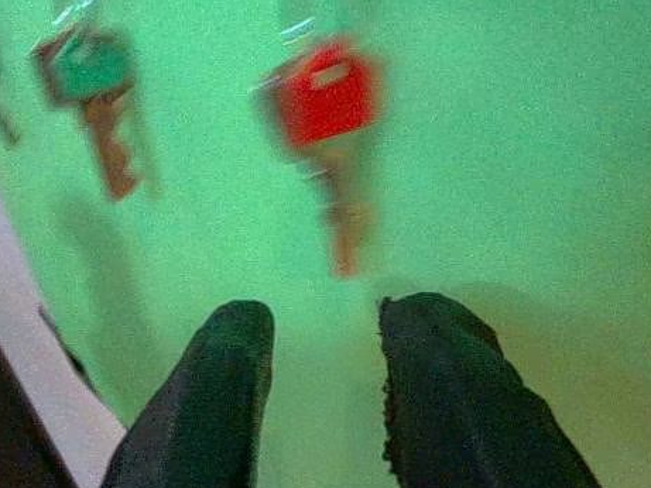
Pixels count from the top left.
Q1. How much distance separates the camera from point <273, 105>? Round it.
A1. About 11 centimetres.

Q2. Roughly how far is point <376, 145> from point <273, 105> in the actual scene? Round it.
A2. 2 centimetres or so.

Q3. What distance is point <206, 81> from the camera at? Round it.
A3. The depth is 14 centimetres.

Q4. Need depth of point <376, 145> from the camera. Round it.
A4. The depth is 11 centimetres.

